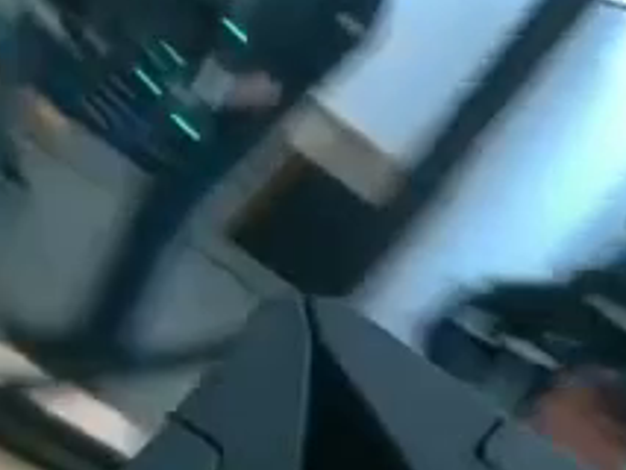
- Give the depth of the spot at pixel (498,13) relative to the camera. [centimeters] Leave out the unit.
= 472.5
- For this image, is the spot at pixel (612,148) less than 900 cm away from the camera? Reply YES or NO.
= YES
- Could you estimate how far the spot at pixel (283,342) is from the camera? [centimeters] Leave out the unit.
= 9.4
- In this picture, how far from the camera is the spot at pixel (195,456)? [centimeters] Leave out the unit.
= 6.8
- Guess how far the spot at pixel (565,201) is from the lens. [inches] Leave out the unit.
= 177.4
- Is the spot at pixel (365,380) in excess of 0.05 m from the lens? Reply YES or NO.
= YES
